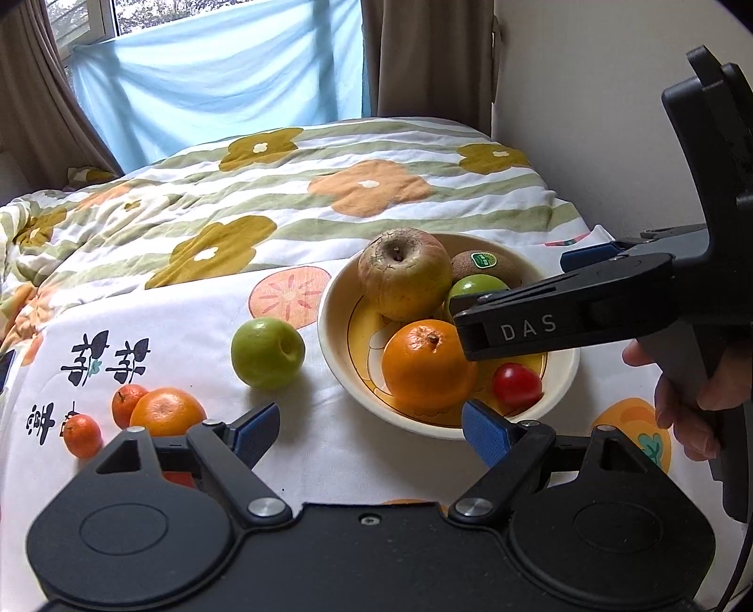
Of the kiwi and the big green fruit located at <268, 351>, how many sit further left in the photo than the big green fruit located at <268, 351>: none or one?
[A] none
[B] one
[A] none
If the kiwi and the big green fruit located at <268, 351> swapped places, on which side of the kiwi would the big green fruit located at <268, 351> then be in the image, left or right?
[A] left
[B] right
[B] right
